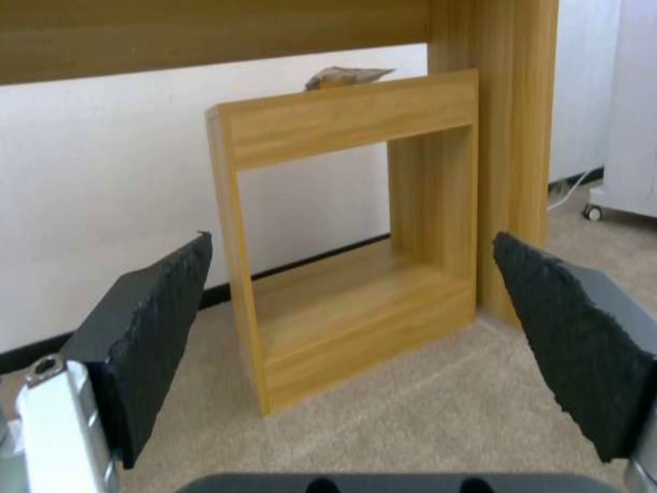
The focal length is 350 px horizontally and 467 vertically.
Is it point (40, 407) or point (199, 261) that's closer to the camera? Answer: point (40, 407)
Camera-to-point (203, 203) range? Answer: 112.0 cm
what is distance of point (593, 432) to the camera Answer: 8.4 cm
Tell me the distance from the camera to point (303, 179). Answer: 123.7 cm
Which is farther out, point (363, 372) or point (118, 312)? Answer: point (363, 372)
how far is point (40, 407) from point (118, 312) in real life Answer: 2.1 cm
